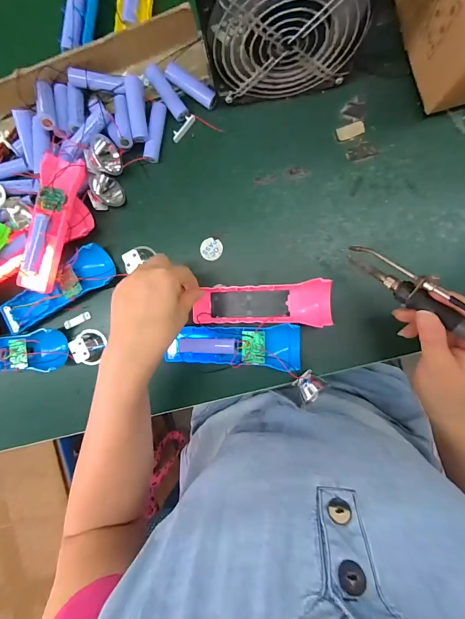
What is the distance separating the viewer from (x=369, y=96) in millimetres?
335

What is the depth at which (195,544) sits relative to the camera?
197 millimetres

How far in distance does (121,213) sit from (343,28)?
294mm

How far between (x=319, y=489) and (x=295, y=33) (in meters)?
0.37

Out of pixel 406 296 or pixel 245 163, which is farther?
pixel 245 163

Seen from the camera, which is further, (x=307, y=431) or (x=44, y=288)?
(x=44, y=288)

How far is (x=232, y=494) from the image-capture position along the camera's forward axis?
220 millimetres

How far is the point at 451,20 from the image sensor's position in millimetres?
255

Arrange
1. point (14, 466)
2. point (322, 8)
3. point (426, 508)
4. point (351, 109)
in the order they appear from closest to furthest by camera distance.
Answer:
point (426, 508), point (322, 8), point (351, 109), point (14, 466)

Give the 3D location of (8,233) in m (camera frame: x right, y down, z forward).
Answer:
(-0.268, -0.091, 0.357)

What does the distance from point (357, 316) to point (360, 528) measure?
219 millimetres

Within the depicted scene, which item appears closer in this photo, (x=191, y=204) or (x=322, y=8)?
(x=322, y=8)

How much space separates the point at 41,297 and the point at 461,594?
46.1cm

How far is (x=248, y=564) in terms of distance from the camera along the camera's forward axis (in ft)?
0.60

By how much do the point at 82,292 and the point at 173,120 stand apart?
237 mm

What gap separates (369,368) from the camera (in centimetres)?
42.8

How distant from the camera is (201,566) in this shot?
7.29 inches

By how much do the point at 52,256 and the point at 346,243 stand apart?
334 millimetres

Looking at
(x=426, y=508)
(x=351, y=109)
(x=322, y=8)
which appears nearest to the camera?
(x=426, y=508)

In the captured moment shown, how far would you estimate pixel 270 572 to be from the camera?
178 mm

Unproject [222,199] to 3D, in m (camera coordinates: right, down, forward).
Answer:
(-0.012, -0.134, 0.364)

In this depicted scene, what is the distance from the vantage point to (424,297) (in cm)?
25.9

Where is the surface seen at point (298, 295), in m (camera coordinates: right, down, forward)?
(0.074, -0.016, 0.337)
